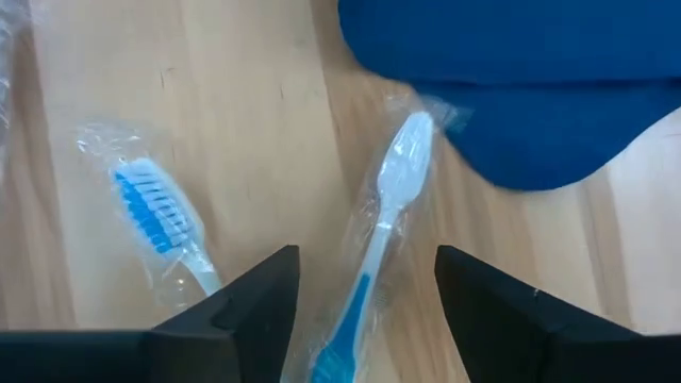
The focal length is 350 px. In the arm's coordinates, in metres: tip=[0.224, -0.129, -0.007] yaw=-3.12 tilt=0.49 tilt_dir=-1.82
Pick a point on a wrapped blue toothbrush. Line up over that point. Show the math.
Wrapped blue toothbrush: at (375, 239)
Spot straight below the gripper: (374, 254)
Gap right in the image ≈ -0.002 m
Gap up in the image ≈ 0.005 m
Image right, in the arm's axes = (cos(yaw), sin(yaw)) = (cos(-3.12), sin(-3.12)) = (-1.000, -0.022)
Image up, in the arm's axes = (-sin(yaw), cos(yaw)) = (0.022, -1.000)
Move = gap right * image right + gap up * image up = -0.002 * (-1.000, -0.022) + 0.005 * (0.022, -1.000) = (0.002, -0.005) m
Target = tip + move = (0.224, -0.129) + (0.002, -0.005) = (0.226, -0.134) m
Length of the move = sqrt(0.002^2 + (-0.005)^2) = 0.005 m
Already lined up (within 0.02 m)? 0.005 < 0.02, so yes
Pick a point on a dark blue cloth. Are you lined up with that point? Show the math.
Dark blue cloth: at (533, 73)
Spot straight below the gripper: (374, 254)
Gap right in the image ≈ 0.062 m
Gap up in the image ≈ 0.067 m
Image right, in the arm's axes = (cos(yaw), sin(yaw)) = (cos(-3.12), sin(-3.12)) = (-1.000, -0.022)
Image up, in the arm's axes = (-sin(yaw), cos(yaw)) = (0.022, -1.000)
Move = gap right * image right + gap up * image up = 0.062 * (-1.000, -0.022) + 0.067 * (0.022, -1.000) = (-0.061, -0.068) m
Target = tip + move = (0.224, -0.129) + (-0.061, -0.068) = (0.163, -0.197) m
Length of the move = sqrt((-0.061)^2 + (-0.068)^2) = 0.091 m
Lined up (within 0.02 m)? 0.091 >= 0.02, so no
